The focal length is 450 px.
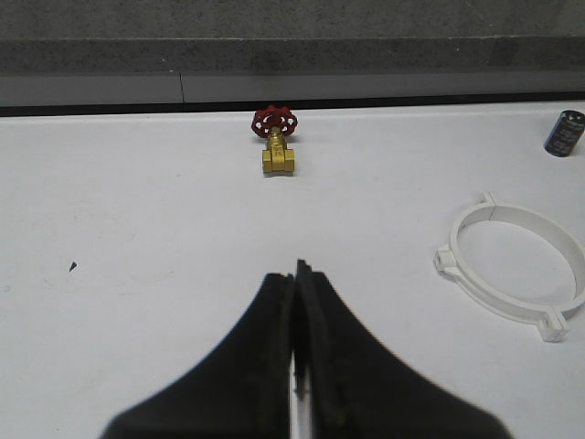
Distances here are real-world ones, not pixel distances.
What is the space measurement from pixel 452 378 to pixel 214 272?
0.207 metres

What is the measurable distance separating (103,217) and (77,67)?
18.6 centimetres

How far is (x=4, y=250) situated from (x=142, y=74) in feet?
0.778

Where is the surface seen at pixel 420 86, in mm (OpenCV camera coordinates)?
(162, -143, 573)

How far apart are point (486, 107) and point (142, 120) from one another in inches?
17.26

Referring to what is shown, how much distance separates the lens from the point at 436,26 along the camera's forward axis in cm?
52.4

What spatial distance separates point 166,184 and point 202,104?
0.468 ft

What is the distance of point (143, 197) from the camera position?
0.454m

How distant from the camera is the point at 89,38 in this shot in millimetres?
478

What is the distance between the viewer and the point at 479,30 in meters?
0.523

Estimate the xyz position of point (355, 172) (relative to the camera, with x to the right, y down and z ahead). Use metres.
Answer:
(0.068, -0.029, 0.492)

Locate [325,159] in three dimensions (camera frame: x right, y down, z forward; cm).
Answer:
(3.7, -4.5, 50.7)

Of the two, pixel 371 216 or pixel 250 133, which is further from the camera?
pixel 250 133

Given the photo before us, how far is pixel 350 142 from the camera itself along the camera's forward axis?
0.529m

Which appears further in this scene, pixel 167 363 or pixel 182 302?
pixel 182 302

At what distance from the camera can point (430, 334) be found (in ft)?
1.173

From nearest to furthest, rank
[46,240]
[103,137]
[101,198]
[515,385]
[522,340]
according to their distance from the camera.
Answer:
[515,385] < [522,340] < [46,240] < [101,198] < [103,137]

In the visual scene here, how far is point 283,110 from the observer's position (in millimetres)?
494

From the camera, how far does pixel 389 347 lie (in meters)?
0.355

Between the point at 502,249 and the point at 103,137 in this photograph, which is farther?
the point at 103,137

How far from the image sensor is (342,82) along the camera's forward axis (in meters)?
0.555

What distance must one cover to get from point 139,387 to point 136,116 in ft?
1.111

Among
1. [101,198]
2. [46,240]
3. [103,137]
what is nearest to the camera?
[46,240]
